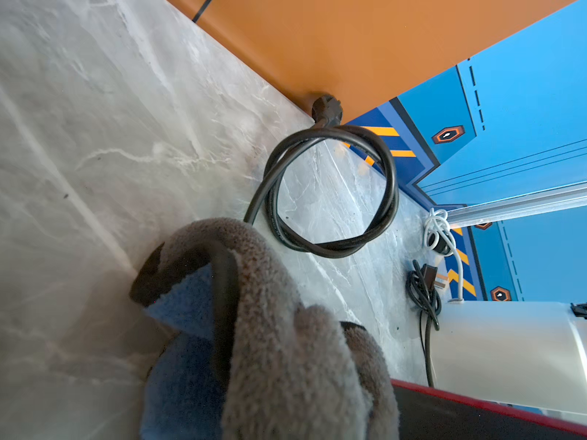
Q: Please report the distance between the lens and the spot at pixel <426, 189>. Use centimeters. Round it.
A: ~57 centimeters.
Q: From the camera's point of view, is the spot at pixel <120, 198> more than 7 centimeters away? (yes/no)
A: Yes.
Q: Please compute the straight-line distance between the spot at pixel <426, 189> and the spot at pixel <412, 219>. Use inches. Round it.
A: ~4 inches.
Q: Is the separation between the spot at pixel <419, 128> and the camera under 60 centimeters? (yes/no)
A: Yes.
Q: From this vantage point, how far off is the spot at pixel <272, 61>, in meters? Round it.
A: ~0.24 meters.
